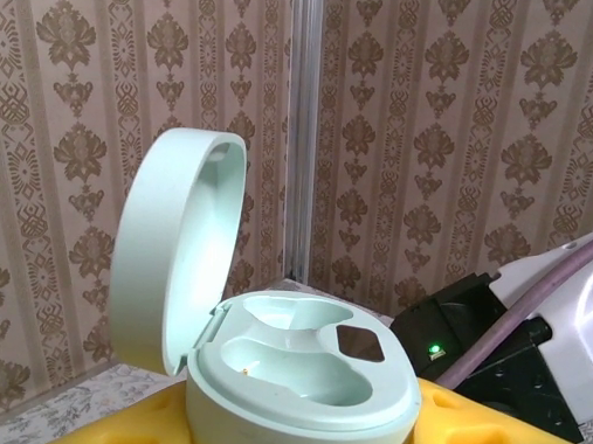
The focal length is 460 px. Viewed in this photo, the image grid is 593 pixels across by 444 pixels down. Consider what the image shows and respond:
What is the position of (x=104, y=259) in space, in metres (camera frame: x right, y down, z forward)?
(-0.268, 0.053, 0.629)

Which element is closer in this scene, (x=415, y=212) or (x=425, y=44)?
(x=425, y=44)

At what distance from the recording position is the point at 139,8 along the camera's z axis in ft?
1.937

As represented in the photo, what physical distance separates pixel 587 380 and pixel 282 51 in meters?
0.748

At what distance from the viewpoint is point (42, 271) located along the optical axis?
564mm

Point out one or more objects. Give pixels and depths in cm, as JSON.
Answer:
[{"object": "case", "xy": [300, 403], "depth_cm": 6.1}]

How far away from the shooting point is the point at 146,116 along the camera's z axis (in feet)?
2.080

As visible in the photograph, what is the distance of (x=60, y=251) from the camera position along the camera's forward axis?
0.576 meters

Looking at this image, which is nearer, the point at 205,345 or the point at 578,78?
the point at 205,345

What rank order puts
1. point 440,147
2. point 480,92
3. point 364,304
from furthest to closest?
point 364,304, point 440,147, point 480,92

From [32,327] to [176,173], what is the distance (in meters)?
0.616

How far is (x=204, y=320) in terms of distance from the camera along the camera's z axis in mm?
91

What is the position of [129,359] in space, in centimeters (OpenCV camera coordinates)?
(-2.5, 2.1, 6.7)

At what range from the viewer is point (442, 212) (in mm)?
760

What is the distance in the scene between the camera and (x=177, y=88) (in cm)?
66.3

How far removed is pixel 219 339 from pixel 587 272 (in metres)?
0.178

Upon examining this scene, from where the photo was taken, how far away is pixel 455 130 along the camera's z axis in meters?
0.718

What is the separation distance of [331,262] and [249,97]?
14.32 inches
